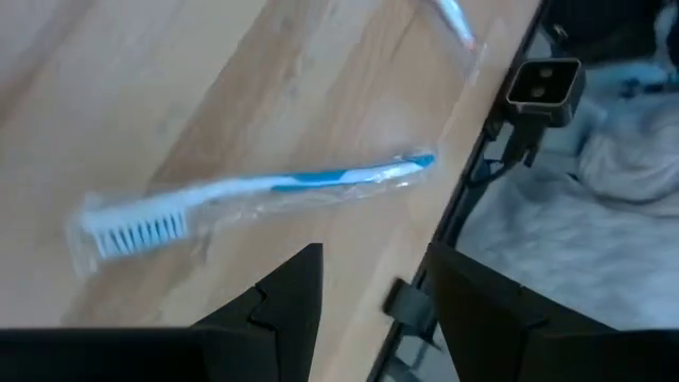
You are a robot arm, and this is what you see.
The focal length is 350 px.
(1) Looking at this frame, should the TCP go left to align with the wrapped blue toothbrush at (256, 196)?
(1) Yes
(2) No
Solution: 1
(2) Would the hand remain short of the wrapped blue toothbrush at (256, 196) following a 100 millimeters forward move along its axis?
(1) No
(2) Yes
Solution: 1
